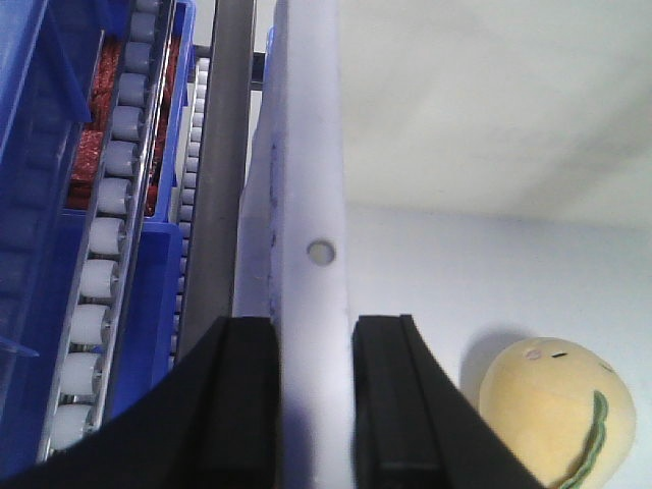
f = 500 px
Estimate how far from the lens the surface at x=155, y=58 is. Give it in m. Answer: 0.476
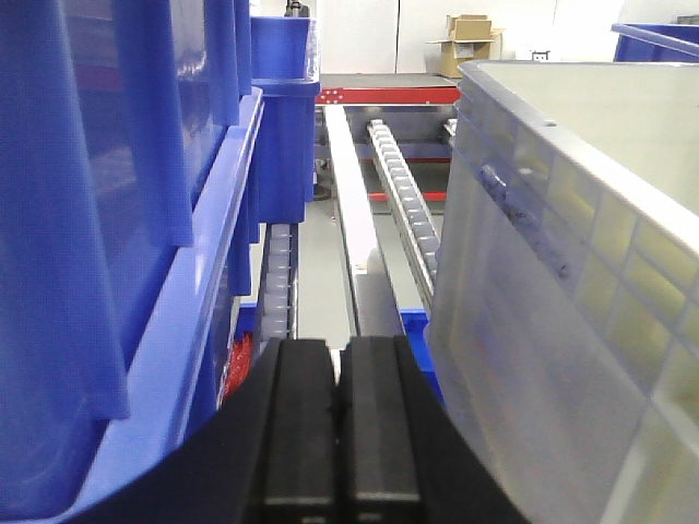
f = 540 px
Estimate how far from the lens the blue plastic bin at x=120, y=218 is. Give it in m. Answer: 0.199
